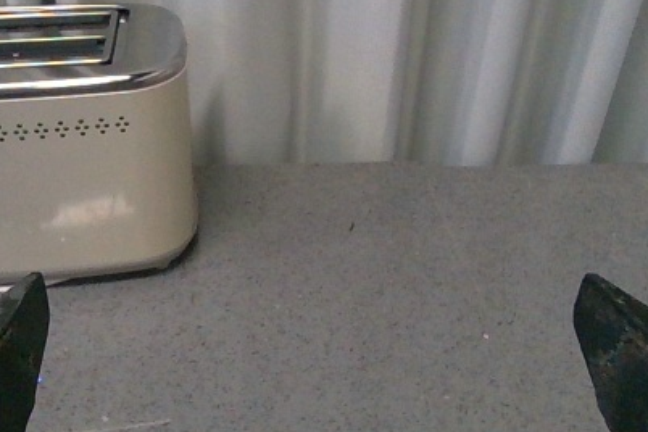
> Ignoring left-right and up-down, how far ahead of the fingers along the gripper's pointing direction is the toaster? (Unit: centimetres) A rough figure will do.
30 centimetres
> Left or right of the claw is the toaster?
left
